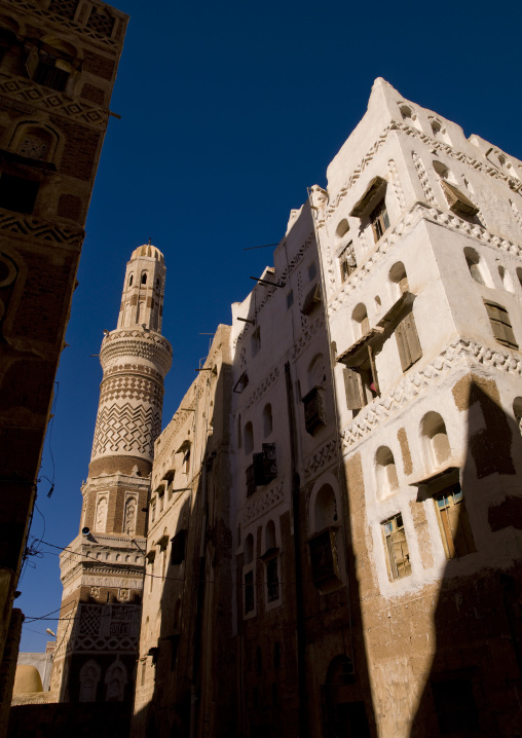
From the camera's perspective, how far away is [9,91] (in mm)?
11703

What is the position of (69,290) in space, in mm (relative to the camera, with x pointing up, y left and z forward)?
(1343, 3274, 9930)

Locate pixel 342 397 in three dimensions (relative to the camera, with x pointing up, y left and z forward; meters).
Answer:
(-0.66, -1.90, 13.49)

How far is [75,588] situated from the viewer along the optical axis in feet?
90.4

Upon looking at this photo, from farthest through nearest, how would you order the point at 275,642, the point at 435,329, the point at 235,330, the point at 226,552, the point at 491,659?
the point at 235,330
the point at 226,552
the point at 275,642
the point at 435,329
the point at 491,659

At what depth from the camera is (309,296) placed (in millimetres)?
16031

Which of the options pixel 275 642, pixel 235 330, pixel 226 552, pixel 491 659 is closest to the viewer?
pixel 491 659

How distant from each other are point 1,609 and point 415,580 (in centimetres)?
644

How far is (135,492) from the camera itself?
96.2ft

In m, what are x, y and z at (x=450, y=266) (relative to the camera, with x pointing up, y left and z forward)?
(2.04, -3.78, 11.60)

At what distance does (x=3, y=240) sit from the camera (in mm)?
9930

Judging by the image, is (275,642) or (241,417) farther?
(241,417)

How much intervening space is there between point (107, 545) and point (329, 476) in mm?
18237

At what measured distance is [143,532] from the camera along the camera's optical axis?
29359 mm

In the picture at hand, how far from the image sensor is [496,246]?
13164 millimetres

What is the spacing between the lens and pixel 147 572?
25656 millimetres

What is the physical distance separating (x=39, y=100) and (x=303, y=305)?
27.1 ft

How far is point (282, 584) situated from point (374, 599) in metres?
3.68

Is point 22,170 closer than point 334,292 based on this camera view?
Yes

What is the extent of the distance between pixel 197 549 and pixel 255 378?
5.78 meters

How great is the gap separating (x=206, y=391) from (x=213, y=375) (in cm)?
75

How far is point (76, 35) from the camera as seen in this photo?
13.3 m

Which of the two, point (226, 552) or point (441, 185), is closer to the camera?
point (441, 185)
